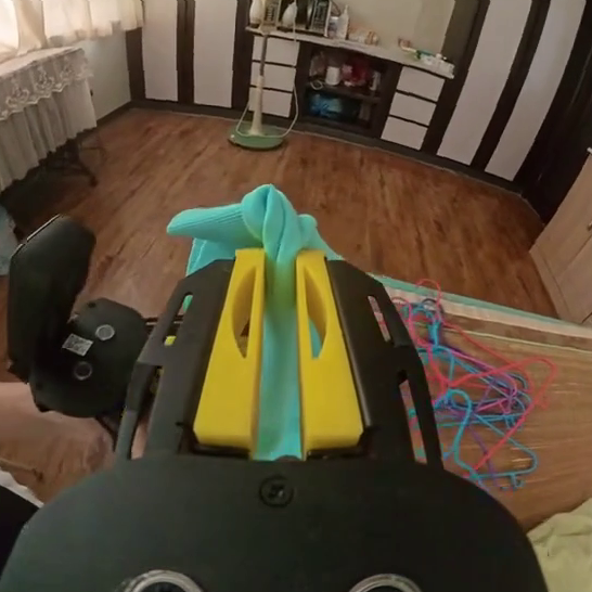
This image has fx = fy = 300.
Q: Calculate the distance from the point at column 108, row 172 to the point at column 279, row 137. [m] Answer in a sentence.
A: That's roughly 1.29 m.
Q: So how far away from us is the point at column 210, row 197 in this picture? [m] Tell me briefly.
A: Maybe 1.66 m.
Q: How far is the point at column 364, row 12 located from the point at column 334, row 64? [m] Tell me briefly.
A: 0.55 m or so.
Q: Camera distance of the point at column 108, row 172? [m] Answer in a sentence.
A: Its depth is about 1.67 m.
